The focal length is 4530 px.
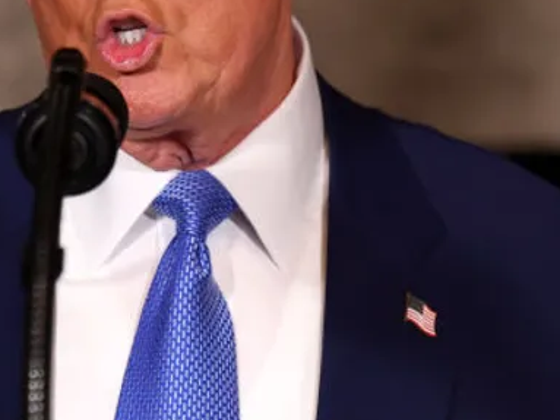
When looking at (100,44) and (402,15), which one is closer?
(100,44)

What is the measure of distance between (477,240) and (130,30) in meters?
0.46

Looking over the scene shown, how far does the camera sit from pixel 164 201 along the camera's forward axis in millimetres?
3737

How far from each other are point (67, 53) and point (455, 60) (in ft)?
17.2

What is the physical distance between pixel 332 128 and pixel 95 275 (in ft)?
1.39

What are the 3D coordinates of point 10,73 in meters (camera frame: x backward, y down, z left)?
(-8.16, -0.24, 0.48)

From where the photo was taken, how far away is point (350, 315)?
3.76m

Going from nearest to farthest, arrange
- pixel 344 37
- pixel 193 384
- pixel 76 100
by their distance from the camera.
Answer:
pixel 76 100 < pixel 193 384 < pixel 344 37

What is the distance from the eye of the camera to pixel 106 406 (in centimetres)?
362

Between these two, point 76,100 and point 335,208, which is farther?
point 335,208

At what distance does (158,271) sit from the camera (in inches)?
145

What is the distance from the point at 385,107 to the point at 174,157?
4.21m

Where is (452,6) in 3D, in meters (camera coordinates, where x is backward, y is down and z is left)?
(-8.11, -0.36, -0.31)

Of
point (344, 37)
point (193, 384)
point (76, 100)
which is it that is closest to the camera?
point (76, 100)

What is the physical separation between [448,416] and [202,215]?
261 mm

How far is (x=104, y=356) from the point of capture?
12.0 feet

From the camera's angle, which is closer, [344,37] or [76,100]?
[76,100]

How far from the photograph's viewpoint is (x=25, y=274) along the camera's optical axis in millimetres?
2758

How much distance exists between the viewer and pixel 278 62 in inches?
157

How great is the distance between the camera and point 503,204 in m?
4.10

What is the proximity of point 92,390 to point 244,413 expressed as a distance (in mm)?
129

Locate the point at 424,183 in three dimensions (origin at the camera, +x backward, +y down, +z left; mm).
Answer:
(-4076, -24, -130)

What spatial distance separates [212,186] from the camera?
12.3 feet
